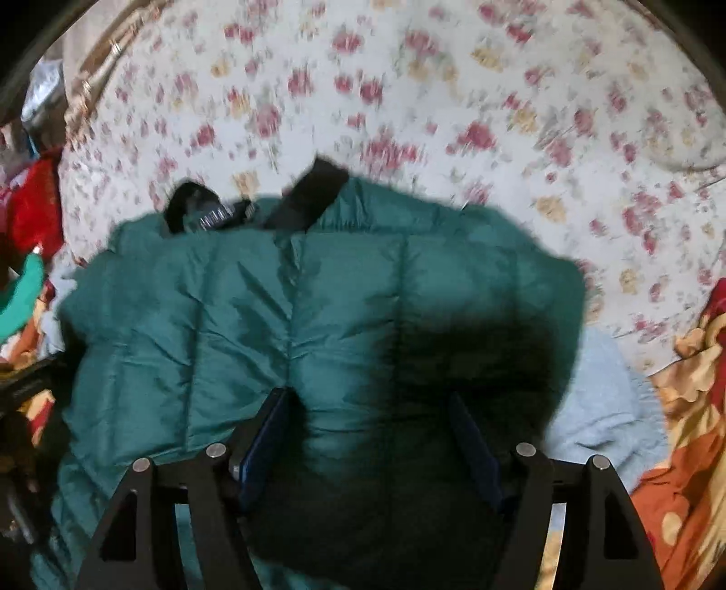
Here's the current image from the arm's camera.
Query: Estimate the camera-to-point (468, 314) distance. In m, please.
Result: 0.114 m, roughly.
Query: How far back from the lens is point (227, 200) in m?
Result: It's roughly 0.222 m from the lens.
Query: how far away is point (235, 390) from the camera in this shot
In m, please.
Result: The camera is 0.111 m from point (235, 390).
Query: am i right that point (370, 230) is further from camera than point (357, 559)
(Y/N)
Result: Y
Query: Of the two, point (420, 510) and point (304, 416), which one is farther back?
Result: It's point (304, 416).
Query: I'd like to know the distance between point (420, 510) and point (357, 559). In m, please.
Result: 0.031 m or so.
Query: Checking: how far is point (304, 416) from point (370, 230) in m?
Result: About 0.114 m.
